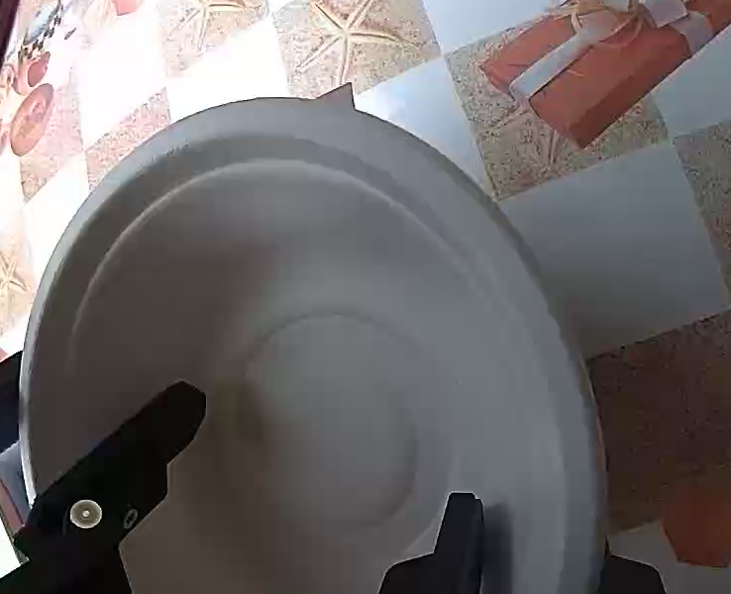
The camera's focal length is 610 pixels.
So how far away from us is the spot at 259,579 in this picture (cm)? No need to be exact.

15 centimeters

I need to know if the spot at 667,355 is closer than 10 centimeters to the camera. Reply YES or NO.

NO

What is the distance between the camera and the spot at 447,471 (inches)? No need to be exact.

5 inches

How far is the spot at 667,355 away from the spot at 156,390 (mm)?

161 millimeters

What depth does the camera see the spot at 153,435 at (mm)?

134 millimeters

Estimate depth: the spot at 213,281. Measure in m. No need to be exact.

0.15 meters

